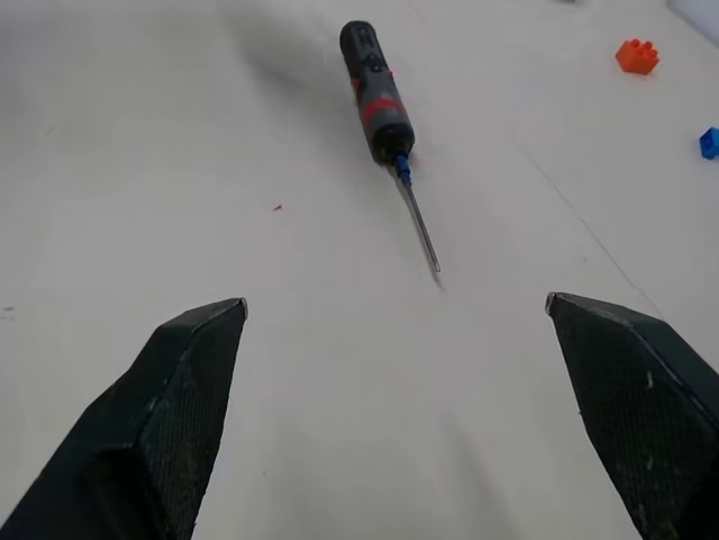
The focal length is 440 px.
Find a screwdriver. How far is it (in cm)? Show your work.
Location: (385, 120)
Opposite edges: (373, 154), (414, 139)
Apparent size = √((414 − 373)² + (154 − 139)²) = 44 px
True size ≈ 3.1 cm
Depth = focal length × true size / apparent size = 440 × 3.1 / 44 = 31.0 cm
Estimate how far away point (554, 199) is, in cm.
34.1
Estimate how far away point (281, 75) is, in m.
0.362
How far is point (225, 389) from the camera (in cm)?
8.8
